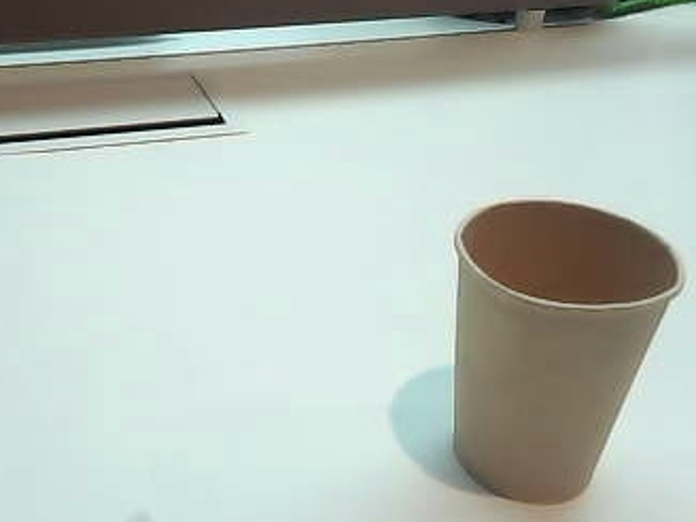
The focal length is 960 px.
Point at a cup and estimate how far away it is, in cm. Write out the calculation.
Position in the image: (569, 285)
Edge pixels: (565, 500), (570, 205)
Span in pixels = √((570 − 565)² + (500 − 205)²) = 295 px
Actual span ≈ 10.9 cm
Distance from the camera = focal length × actual span / span in pixels = 960 × 10.9 / 295 = 35.5 cm
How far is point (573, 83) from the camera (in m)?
0.731
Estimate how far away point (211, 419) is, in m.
0.387
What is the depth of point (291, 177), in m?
0.581
